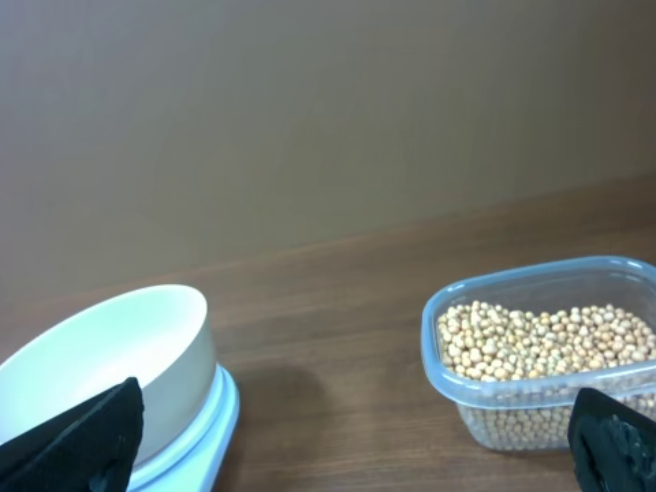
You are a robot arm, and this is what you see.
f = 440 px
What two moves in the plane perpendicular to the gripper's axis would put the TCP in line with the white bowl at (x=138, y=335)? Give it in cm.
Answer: left 19.7 cm, then down 16.5 cm
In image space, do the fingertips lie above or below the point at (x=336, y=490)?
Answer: above
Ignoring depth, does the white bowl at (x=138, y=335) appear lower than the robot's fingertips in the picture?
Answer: no
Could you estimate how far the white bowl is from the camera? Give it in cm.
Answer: 39.3 cm
